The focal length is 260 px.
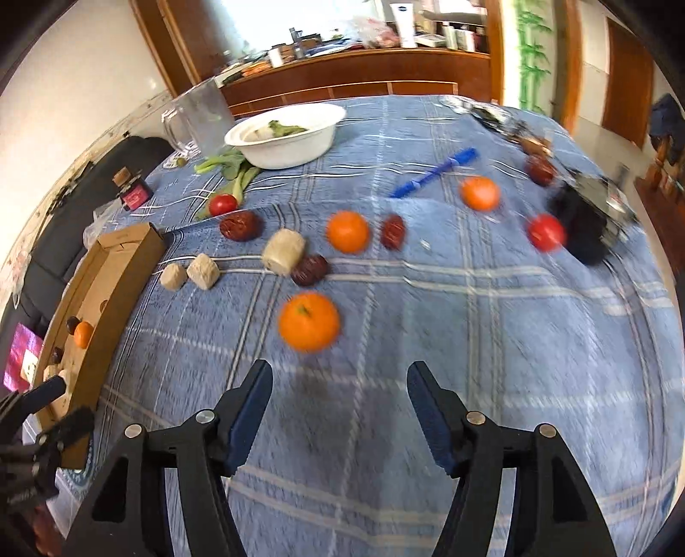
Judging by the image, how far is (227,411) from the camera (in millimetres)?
76

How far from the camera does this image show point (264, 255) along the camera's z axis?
0.189 metres

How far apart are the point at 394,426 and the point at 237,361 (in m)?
0.111

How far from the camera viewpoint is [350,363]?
0.501 ft

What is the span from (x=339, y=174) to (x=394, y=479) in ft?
0.898

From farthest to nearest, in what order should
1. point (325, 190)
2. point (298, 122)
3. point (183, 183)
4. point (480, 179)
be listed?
point (183, 183) > point (298, 122) > point (325, 190) > point (480, 179)

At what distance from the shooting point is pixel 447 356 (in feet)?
0.463

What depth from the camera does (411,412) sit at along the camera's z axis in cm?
12.9

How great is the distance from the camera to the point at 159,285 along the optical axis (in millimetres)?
233

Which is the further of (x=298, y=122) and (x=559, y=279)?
(x=298, y=122)

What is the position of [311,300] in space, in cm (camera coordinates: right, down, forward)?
(-1.6, 0.3, 15.1)

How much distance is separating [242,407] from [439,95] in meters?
0.514

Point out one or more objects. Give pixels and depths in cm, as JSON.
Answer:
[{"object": "blue pen", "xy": [433, 172], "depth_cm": 22.7}]

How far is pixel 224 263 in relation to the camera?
0.225 metres

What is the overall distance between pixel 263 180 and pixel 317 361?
0.778ft

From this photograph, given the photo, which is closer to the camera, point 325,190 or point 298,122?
point 325,190

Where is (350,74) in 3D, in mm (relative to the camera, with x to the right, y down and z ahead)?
(38, -684, 602)

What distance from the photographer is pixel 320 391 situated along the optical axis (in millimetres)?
146
